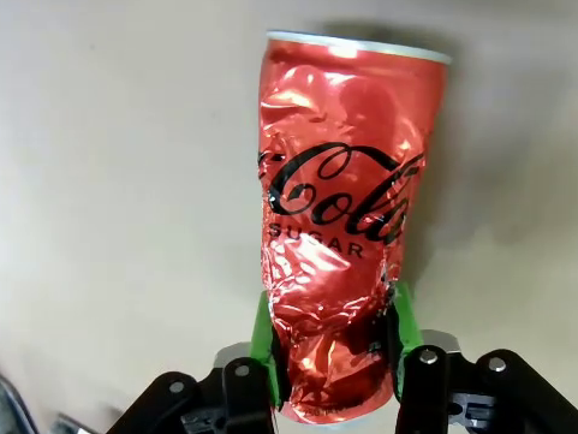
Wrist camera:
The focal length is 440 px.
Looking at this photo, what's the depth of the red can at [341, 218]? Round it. 0.11 m
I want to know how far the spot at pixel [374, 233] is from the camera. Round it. 0.11 m
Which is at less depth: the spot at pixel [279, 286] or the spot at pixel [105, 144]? the spot at pixel [279, 286]
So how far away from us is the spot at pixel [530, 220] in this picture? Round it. 0.14 m
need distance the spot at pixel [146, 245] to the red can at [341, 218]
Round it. 0.13 m
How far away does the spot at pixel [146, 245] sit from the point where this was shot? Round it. 0.21 m
